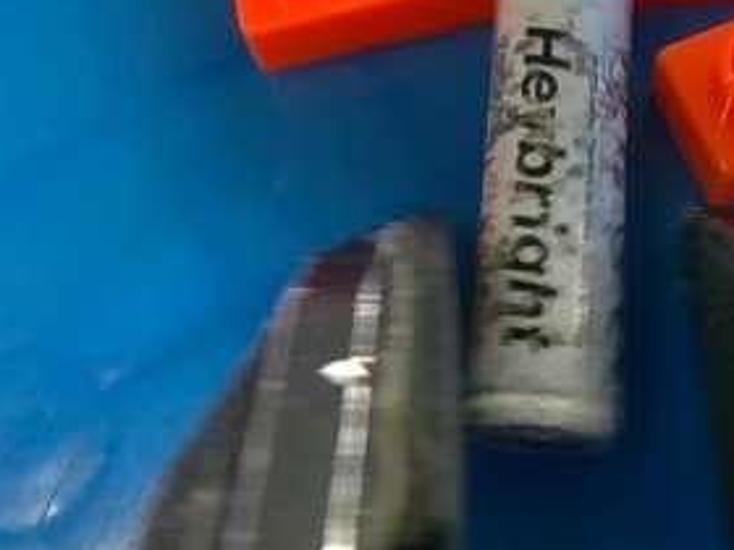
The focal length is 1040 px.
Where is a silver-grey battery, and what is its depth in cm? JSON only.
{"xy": [551, 192], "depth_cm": 9.2}
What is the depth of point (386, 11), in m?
0.109
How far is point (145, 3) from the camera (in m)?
0.120
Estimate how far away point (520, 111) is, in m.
0.098
